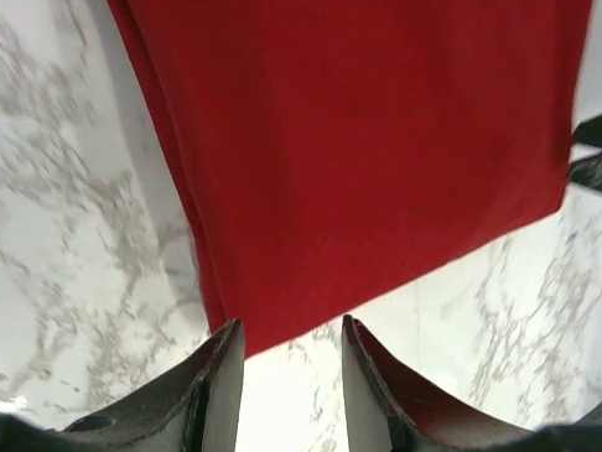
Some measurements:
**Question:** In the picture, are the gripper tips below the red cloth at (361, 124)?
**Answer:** Yes.

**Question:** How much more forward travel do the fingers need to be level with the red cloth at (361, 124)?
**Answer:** About 10.5 cm along the axis.

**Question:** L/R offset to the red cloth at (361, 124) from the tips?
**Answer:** 3.1 cm to the right or so.

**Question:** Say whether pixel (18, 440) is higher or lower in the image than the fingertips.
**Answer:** Pixel (18, 440) is lower in the image.

